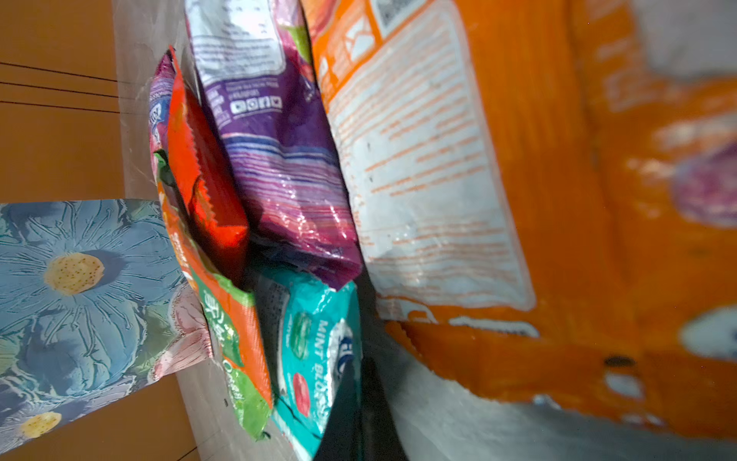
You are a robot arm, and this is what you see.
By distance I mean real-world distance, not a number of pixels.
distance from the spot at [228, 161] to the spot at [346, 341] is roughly 3 inches
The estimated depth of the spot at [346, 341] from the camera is 3 inches.
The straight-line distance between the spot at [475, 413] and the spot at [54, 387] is 13 inches.
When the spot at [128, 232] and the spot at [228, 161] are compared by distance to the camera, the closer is the spot at [228, 161].
